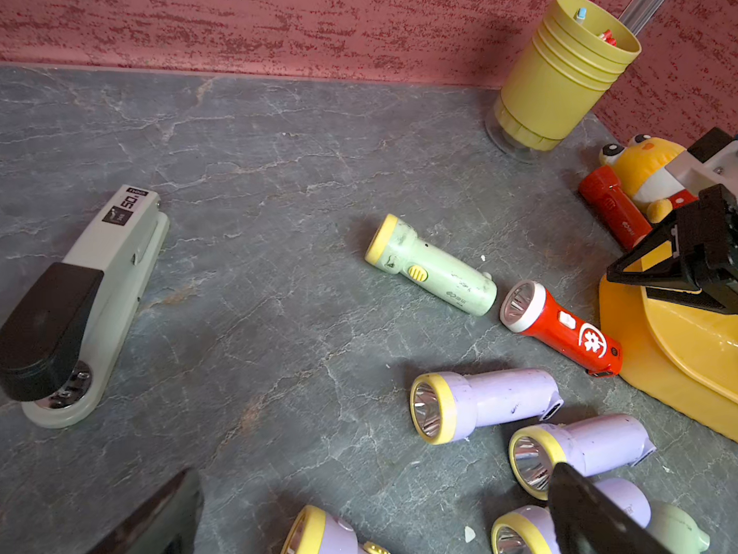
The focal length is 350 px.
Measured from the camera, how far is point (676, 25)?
23.18 inches

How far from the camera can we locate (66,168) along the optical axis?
0.286m

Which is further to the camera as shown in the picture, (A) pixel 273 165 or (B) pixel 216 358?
(A) pixel 273 165

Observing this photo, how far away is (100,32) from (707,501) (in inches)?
27.93

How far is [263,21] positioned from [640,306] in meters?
0.485

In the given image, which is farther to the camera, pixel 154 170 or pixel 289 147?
pixel 289 147

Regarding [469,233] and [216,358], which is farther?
[469,233]

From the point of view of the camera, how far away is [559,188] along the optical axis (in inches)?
19.58

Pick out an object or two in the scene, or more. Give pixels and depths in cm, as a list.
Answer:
- grey-white stapler [80, 310]: 18.6 cm
- orange plush toy [646, 165]: 47.9 cm

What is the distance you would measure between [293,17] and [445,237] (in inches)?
11.70

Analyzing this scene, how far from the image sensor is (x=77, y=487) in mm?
191

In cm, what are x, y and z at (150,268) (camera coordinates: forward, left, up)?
(26.3, 16.2, 0.6)

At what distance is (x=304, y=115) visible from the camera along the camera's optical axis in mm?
407

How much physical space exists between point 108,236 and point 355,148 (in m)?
0.262

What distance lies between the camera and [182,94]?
0.367 m

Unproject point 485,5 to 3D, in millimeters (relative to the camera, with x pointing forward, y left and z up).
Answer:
(496, -165, 357)

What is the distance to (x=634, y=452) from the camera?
0.889 feet

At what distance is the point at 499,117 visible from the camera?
483mm
